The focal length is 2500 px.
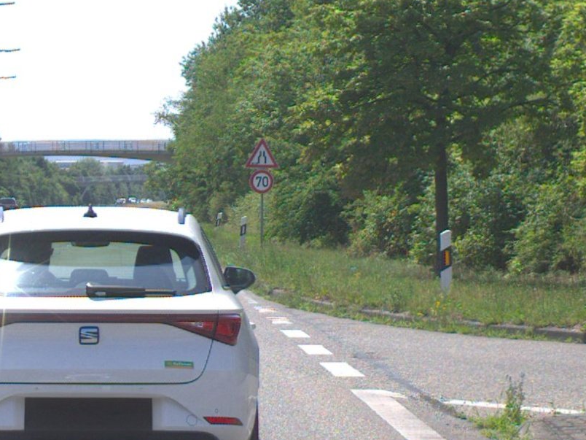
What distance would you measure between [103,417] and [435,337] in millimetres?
14837

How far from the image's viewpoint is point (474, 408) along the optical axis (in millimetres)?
17610

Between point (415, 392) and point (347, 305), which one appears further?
point (347, 305)

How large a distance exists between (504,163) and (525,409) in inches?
1048

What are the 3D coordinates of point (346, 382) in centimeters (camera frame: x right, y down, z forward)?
(43, 129, 2004)

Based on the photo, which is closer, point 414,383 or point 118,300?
point 118,300

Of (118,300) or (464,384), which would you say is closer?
(118,300)

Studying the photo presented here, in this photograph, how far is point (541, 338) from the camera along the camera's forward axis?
1029 inches

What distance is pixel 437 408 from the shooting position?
1768cm

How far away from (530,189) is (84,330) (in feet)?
123

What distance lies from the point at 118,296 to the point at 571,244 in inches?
1371

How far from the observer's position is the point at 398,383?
19812 millimetres

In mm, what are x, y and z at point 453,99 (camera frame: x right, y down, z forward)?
(2731, -2038, 42821)

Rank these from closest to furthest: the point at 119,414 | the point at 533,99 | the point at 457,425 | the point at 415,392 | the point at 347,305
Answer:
1. the point at 119,414
2. the point at 457,425
3. the point at 415,392
4. the point at 347,305
5. the point at 533,99

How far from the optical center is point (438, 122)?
140 feet

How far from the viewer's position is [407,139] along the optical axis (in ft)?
137

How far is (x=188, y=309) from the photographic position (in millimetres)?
11585

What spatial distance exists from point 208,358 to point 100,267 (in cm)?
69

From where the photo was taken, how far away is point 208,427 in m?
11.5

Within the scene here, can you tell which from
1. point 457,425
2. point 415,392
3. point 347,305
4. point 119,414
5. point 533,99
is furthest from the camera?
point 533,99

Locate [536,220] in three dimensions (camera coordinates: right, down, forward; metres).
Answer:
(4.68, 0.01, 48.32)

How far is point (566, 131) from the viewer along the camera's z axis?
1672 inches

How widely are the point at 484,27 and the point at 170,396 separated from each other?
32.5 m
